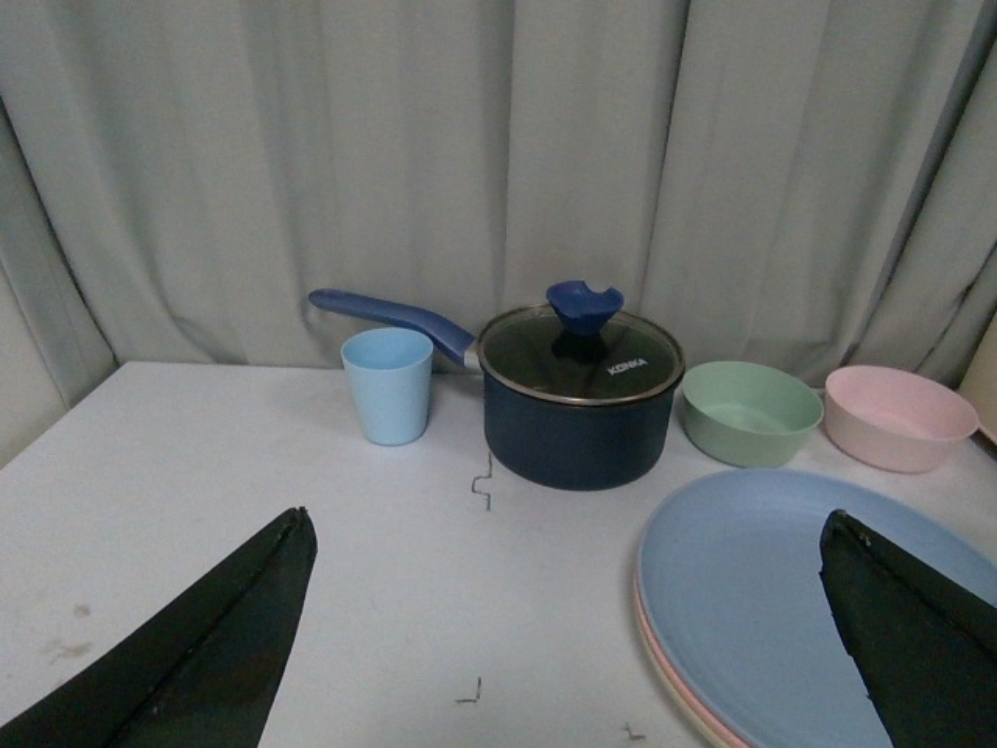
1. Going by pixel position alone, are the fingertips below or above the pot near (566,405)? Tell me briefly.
In the 2D image, the fingertips are below the pot near (566,405).
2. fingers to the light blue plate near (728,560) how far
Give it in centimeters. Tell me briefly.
Something like 37 cm.
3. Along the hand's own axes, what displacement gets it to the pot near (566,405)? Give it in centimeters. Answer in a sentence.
The gripper should go 4 cm to the right, 17 cm down and 31 cm forward.
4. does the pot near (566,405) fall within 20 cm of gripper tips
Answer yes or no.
No
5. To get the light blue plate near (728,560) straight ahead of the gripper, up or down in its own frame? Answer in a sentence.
Shift down.
